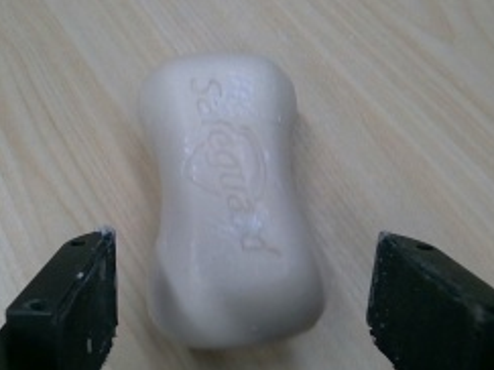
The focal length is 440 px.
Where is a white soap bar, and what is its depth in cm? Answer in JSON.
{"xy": [234, 277], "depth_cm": 11.5}
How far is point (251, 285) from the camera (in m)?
0.115
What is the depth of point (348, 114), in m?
0.166
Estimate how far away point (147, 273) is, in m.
0.145
